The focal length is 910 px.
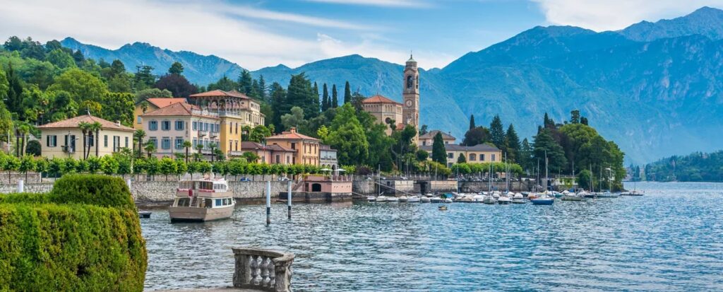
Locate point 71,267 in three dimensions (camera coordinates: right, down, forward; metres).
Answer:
(-6.07, 2.55, 19.08)

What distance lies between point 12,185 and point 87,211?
63.9 metres

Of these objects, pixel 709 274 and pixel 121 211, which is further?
pixel 709 274

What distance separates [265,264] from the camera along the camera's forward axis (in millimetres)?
23016

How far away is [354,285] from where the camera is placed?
39656 millimetres

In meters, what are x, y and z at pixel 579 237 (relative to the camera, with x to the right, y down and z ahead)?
(16.68, 6.97, 69.69)

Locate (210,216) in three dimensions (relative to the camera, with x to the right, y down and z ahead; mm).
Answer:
(-12741, 5968, 76938)

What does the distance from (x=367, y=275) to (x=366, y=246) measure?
586 inches

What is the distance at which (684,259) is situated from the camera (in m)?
54.1

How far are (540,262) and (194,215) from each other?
3452 centimetres

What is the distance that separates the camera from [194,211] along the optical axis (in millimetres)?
75812

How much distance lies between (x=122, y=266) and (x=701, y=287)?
2984cm

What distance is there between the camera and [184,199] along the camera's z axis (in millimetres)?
77062

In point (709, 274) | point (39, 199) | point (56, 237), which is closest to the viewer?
point (56, 237)

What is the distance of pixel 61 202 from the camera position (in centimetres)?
2159

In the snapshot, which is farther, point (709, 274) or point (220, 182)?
point (220, 182)

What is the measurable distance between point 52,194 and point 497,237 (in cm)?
5039

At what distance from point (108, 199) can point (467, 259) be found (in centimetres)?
3317

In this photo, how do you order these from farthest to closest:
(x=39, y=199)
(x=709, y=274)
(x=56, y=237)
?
(x=709, y=274), (x=39, y=199), (x=56, y=237)

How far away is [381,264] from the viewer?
1901 inches

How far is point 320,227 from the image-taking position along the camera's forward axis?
7406cm

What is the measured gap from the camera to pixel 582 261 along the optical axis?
51875 mm

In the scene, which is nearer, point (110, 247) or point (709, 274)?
point (110, 247)
